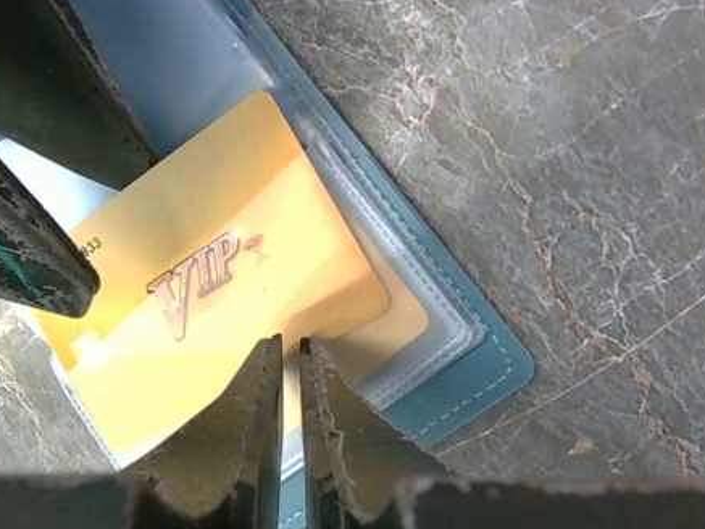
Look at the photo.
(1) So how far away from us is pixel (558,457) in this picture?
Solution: The camera is 14.8 centimetres from pixel (558,457).
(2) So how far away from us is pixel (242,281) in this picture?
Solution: The camera is 15.5 centimetres from pixel (242,281).
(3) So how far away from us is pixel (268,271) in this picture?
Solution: The camera is 15.4 centimetres from pixel (268,271).
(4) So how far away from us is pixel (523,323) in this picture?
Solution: The camera is 14.7 centimetres from pixel (523,323).
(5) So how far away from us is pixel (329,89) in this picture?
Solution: The camera is 15.5 centimetres from pixel (329,89).
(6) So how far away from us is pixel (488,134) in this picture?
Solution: The camera is 14.5 centimetres from pixel (488,134).
